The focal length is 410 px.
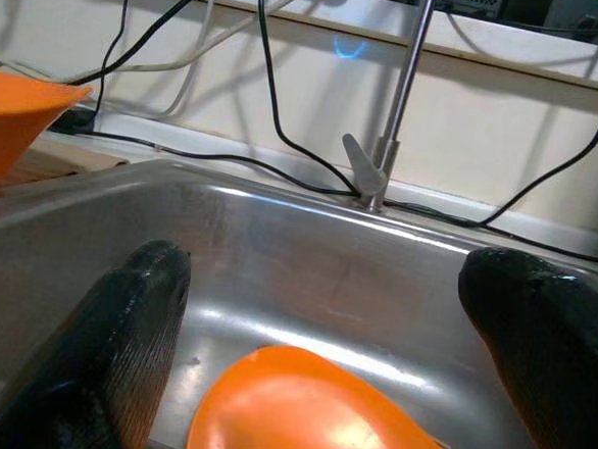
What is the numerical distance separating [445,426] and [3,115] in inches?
18.43

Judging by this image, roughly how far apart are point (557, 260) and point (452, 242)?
12.2 centimetres

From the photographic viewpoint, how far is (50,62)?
0.57 meters

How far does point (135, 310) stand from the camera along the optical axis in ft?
0.22

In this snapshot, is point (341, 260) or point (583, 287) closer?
point (583, 287)

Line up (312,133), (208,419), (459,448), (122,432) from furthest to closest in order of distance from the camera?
(312,133), (459,448), (208,419), (122,432)

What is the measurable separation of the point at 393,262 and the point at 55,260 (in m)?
0.33

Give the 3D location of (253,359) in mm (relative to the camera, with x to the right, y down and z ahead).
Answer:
(-48, 143, 428)

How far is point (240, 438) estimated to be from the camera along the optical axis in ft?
1.13

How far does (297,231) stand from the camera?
47.1cm

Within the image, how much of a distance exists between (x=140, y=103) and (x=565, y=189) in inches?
22.91

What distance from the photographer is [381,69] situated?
1.680 feet

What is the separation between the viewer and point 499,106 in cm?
50.1

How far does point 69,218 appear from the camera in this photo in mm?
314

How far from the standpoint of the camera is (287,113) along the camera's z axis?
1.787 feet

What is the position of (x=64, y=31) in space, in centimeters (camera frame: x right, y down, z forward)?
(-32.4, -26.8, 55.6)

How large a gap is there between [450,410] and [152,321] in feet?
1.51

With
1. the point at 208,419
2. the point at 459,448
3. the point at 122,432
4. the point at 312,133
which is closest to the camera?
the point at 122,432

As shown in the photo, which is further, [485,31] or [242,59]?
[242,59]

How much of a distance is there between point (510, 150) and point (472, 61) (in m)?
0.12

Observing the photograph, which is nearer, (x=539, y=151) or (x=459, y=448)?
(x=459, y=448)

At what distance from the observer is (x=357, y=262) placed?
18.51 inches

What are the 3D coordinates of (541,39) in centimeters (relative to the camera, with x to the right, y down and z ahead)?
(27.1, -20.7, 45.1)
